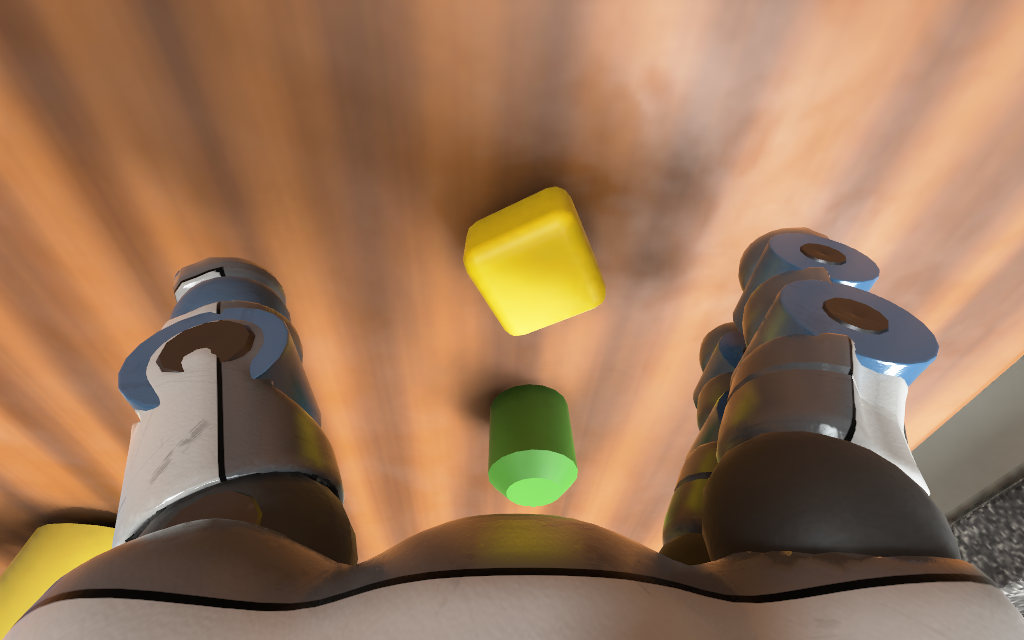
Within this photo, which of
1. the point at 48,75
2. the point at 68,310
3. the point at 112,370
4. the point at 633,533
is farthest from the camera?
the point at 633,533

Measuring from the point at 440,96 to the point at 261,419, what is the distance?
99 millimetres

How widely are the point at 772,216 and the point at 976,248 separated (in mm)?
84

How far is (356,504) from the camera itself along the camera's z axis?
0.264 meters

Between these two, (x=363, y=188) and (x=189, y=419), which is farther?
(x=363, y=188)

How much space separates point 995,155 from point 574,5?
145mm

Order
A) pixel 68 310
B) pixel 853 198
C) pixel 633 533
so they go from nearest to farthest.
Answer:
pixel 853 198 → pixel 68 310 → pixel 633 533

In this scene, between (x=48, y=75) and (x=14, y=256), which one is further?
(x=14, y=256)

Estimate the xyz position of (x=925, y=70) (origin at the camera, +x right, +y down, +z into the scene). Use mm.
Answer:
(118, -71, 115)

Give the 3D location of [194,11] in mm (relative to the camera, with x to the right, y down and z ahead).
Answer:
(-82, -80, 104)

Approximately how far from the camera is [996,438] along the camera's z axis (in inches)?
22.22

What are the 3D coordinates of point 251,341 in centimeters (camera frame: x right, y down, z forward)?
(-4.8, 0.4, 7.5)

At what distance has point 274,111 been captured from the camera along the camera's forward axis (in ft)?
0.390

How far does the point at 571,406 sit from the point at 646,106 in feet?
0.453

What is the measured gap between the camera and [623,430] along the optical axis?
0.219 metres

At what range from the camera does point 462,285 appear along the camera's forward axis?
0.519 ft

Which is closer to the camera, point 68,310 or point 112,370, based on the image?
point 68,310

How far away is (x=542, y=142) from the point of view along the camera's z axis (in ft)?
0.412

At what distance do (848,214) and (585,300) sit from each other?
101 mm

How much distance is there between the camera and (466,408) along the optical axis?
0.673 feet

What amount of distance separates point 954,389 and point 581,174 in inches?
8.94

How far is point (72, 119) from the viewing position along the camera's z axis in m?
0.119

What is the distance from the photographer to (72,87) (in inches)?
4.49
